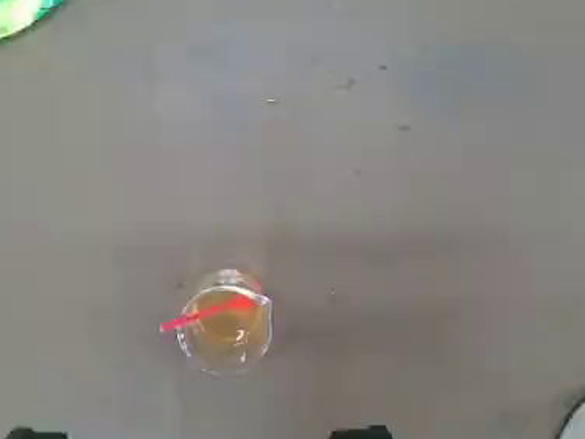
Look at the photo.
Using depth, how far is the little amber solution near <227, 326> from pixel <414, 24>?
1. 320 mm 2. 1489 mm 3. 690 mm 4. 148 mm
1
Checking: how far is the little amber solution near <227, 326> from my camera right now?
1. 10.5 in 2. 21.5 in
2
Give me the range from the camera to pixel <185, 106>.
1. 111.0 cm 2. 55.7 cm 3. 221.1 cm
2
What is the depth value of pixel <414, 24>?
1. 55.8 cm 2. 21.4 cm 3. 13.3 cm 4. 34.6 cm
1
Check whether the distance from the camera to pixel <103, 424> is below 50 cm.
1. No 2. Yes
1
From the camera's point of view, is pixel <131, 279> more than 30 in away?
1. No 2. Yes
1
